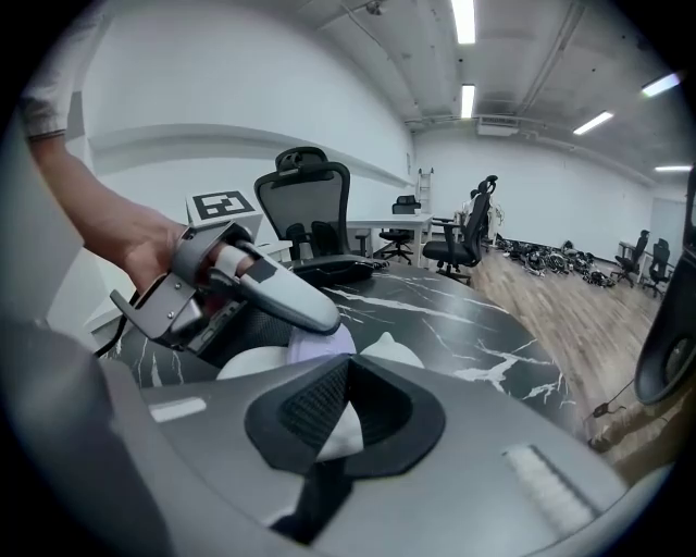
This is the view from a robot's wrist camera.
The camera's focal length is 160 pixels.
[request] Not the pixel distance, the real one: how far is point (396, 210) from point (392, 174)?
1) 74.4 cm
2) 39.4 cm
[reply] 1)
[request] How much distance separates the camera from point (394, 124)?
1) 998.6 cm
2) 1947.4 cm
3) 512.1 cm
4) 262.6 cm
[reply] 4)
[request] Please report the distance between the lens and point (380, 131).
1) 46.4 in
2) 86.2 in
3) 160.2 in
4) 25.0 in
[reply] 2)
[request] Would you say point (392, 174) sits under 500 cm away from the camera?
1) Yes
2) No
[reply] 1)
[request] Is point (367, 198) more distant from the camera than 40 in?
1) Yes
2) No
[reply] 1)
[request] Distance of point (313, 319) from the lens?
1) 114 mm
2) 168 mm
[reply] 1)
